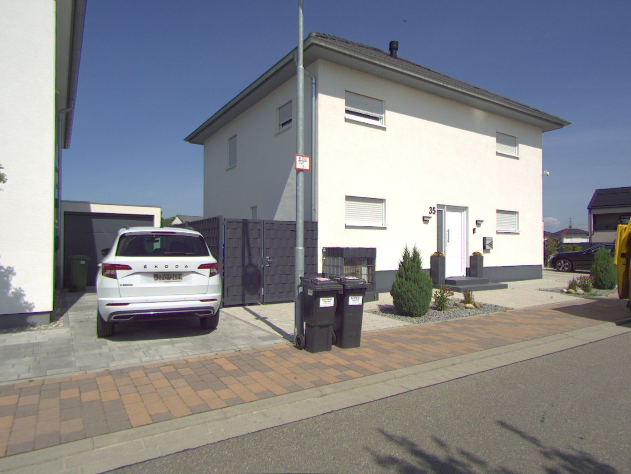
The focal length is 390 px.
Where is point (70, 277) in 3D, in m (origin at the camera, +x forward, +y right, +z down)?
(10.21, -6.64, 1.04)

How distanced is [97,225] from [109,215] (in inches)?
19.1

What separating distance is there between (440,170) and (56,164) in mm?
11547

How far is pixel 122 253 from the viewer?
16.9 ft

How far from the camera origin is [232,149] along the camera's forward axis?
47.0 ft

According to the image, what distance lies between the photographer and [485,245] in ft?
44.5

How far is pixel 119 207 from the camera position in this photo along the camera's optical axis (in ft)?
39.7

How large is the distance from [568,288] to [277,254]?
8.77 m

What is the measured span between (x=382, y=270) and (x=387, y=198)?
6.43ft

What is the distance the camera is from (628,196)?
2036 inches

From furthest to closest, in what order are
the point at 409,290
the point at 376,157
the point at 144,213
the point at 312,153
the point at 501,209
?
the point at 501,209, the point at 144,213, the point at 376,157, the point at 312,153, the point at 409,290

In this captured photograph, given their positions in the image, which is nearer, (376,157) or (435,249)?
(376,157)

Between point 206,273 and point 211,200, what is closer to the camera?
point 206,273

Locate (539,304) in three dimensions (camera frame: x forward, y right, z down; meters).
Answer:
(9.09, 5.10, 1.48)

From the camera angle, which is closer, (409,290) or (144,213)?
(409,290)

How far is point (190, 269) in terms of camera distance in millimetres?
5519

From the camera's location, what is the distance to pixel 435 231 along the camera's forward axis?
12.3m

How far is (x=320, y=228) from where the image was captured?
9658 millimetres

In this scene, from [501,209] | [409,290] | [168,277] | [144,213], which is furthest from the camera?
[501,209]

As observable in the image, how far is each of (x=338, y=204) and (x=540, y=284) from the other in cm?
746

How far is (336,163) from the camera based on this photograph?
32.7 ft

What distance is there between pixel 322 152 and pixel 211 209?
7629 millimetres

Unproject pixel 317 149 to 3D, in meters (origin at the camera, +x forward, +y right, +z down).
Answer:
(9.70, 0.04, -2.08)
